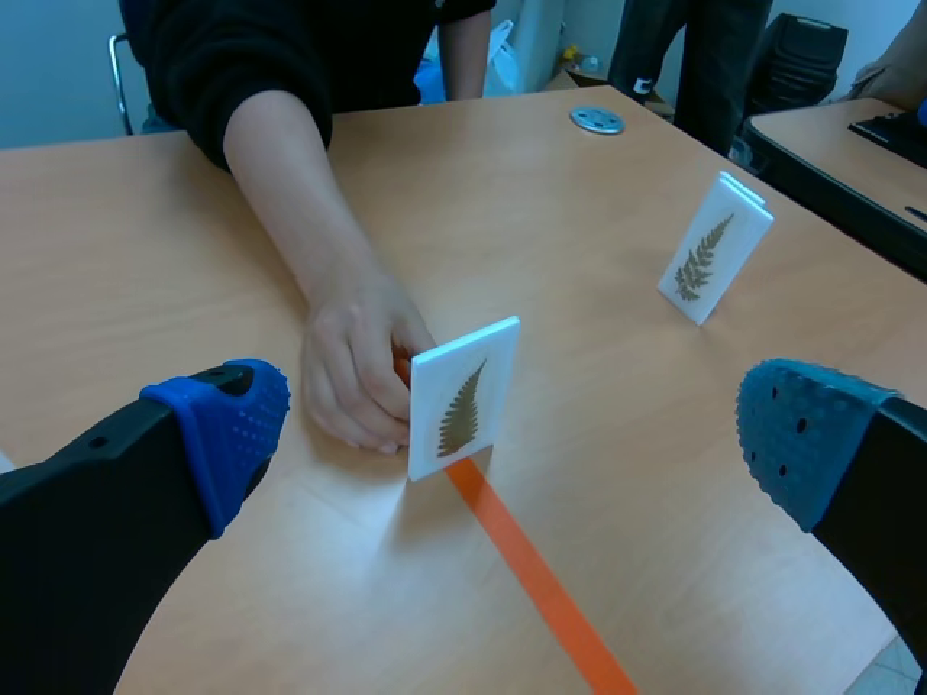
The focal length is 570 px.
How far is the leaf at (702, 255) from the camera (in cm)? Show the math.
True span ≈ 7.1 cm
Endpoints: (682, 297), (719, 222)
Span in the image = sqrt((719 - 682)^2 + (297 - 222)^2) = 84 px
Depth = focal length * true span / span in the image = 570 * 7.1 / 84 = 48.2 cm
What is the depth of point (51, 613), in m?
0.061
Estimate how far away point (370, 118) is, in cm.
64.9
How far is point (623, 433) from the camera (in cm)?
39.3
